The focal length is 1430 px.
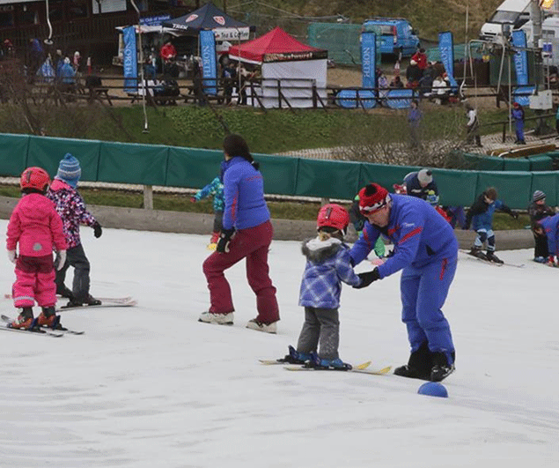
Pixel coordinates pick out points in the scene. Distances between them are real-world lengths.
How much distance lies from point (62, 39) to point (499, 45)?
14.5 meters

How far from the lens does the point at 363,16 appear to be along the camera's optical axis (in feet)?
199

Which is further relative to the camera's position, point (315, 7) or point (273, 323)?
point (315, 7)

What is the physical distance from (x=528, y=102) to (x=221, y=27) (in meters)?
9.99

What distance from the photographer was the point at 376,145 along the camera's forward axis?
30.6m

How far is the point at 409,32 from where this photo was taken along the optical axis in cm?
5497

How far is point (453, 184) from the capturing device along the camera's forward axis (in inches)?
1020

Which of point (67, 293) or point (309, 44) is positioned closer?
point (67, 293)

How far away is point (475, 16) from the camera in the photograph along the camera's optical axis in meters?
61.2

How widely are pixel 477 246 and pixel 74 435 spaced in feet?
49.8

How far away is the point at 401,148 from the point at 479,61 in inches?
766

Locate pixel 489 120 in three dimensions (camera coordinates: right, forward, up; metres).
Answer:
(6.36, 43.41, 3.45)

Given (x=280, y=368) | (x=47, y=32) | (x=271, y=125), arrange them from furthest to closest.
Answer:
(x=47, y=32)
(x=271, y=125)
(x=280, y=368)

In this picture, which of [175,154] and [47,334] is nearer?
[47,334]

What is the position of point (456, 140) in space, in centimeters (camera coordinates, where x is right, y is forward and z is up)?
(390, 3153, 206)

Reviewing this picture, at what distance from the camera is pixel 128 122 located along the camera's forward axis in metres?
37.7

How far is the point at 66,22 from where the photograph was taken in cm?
4966

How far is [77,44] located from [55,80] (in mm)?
14055

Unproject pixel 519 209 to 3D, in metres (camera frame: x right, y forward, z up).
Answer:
(4.60, 27.38, 0.47)

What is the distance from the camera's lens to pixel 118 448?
885 cm

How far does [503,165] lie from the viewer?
3159cm

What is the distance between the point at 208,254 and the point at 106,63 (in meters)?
30.2

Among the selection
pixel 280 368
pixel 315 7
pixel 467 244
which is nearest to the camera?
pixel 280 368
